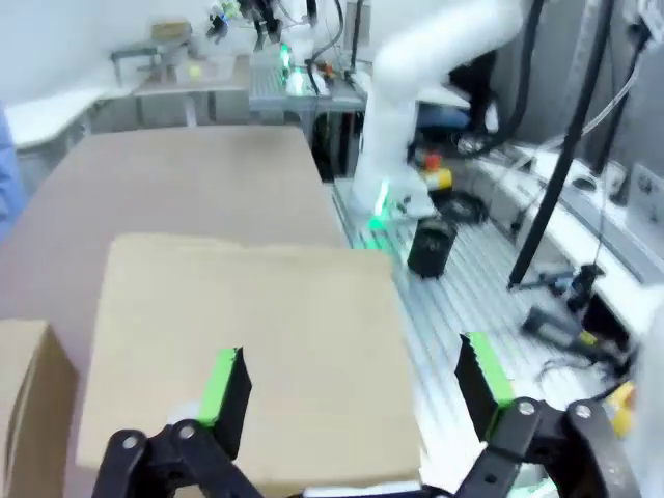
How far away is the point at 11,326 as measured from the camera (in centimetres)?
25.0

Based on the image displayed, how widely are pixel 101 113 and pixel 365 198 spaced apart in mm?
1349

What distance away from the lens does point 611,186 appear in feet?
3.274

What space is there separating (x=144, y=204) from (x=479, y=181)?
843 mm

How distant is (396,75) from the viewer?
2.200 ft

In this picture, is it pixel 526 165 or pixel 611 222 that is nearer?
pixel 611 222

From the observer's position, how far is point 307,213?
1.998ft

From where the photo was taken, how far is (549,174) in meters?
1.020

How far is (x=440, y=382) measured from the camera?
0.547m

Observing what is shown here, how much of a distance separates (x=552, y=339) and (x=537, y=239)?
22.2 centimetres

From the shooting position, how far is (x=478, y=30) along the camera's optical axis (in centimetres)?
59.8

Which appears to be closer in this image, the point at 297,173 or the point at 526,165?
the point at 297,173

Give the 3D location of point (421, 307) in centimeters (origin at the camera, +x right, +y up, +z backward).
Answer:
(16.5, -9.7, -67.2)

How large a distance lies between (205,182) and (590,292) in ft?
2.580

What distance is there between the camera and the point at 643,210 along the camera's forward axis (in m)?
0.765

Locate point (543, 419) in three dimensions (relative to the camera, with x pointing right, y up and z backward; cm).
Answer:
(5.9, -4.6, -8.7)

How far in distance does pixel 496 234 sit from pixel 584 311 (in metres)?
0.304

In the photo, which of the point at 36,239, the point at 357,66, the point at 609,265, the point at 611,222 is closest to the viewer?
the point at 36,239

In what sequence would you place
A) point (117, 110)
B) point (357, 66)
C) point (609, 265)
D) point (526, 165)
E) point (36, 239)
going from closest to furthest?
point (36, 239), point (609, 265), point (526, 165), point (117, 110), point (357, 66)

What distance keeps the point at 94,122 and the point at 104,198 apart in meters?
1.164

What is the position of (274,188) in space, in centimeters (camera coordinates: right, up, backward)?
(-10.3, 11.8, -66.1)

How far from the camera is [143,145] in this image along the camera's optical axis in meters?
0.766
